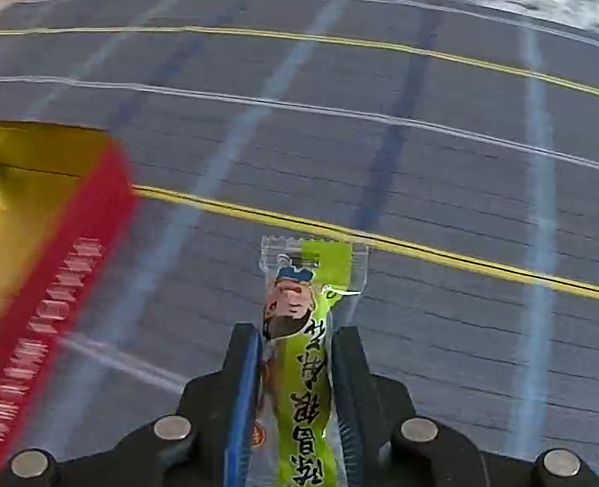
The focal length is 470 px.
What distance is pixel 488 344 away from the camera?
212 mm

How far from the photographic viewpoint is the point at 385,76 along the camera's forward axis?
35.9cm

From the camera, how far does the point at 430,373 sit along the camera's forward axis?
20.6 cm

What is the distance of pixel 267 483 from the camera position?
100 mm

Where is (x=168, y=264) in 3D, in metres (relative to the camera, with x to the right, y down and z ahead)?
(-0.072, 0.012, 0.255)

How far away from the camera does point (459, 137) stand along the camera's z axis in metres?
0.307

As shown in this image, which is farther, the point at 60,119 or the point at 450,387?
the point at 60,119

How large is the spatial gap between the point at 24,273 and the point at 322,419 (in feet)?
0.531

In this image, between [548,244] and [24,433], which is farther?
[548,244]

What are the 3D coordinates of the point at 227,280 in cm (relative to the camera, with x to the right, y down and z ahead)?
(-3.8, 2.0, 24.6)

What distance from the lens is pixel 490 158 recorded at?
0.958 feet

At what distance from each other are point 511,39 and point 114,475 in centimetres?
47.3

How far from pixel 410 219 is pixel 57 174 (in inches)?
9.63

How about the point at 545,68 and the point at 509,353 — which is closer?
the point at 509,353

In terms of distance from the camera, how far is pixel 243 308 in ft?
0.770

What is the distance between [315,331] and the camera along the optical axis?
0.380 feet

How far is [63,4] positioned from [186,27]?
0.268 meters

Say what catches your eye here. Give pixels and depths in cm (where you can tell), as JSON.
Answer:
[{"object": "long green-and-clear snack stick", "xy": [302, 372]}, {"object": "checked cloth", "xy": [492, 158], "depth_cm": 29.2}]
